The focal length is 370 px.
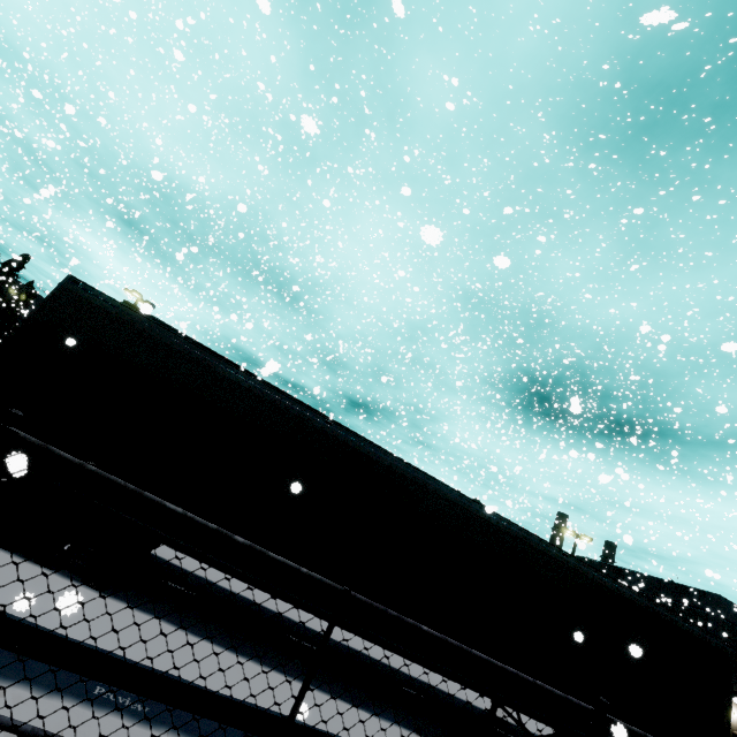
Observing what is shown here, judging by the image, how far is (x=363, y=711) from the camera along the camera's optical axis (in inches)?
225

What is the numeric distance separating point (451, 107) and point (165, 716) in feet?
27.1

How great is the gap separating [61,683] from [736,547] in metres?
23.4

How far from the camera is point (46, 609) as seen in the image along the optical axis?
13.8 ft

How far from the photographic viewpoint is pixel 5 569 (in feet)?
14.9

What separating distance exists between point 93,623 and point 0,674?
80 cm

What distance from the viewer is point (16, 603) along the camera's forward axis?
3449 mm

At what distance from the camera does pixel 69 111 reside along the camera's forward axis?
731 cm

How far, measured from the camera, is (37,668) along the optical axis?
402 cm

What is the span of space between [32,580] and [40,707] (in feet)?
5.13

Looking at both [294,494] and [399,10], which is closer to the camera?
[399,10]

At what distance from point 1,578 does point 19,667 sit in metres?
1.02

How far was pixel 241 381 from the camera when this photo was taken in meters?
6.43

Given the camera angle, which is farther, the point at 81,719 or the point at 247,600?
the point at 247,600

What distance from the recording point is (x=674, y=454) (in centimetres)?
969

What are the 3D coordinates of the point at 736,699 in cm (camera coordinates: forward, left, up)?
(1245, -1243, -1119)

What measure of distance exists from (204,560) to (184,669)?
1.40 m

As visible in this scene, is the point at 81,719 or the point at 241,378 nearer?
the point at 81,719

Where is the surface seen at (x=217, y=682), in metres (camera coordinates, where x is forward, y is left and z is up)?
(4.50, 1.85, -3.84)

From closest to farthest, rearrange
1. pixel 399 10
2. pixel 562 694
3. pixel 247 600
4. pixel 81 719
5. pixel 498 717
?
pixel 399 10 → pixel 562 694 → pixel 81 719 → pixel 247 600 → pixel 498 717

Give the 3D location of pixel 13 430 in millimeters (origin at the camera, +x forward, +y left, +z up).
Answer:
(1857, 1791, -311)

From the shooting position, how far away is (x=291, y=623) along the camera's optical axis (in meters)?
7.85

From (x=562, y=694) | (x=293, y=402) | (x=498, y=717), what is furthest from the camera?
(x=498, y=717)
